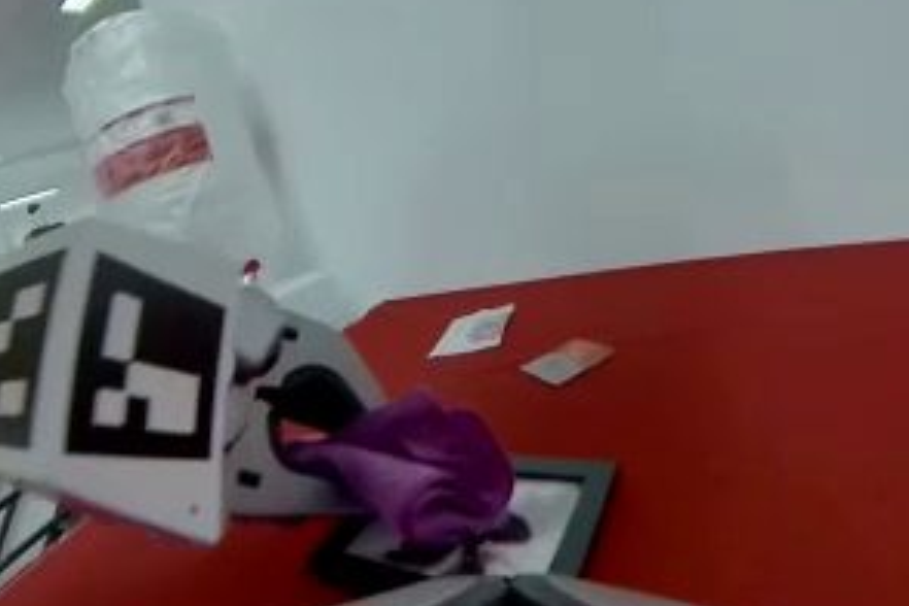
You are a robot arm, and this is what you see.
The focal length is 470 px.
Input: What's the purple cloth at [434, 471]'s width? Use centimeters. Tell me briefly.
Output: Roughly 5.9 centimeters.
Input: Along its longest axis, how long is the purple cloth at [434, 471]? Use centimeters. Tell me briefly.
Output: I'd put the purple cloth at [434, 471] at 9.3 centimeters.
Input: Camera distance of the purple cloth at [434, 471]? Use centimeters. Tell me briefly.
Output: 21.0 centimeters, roughly.
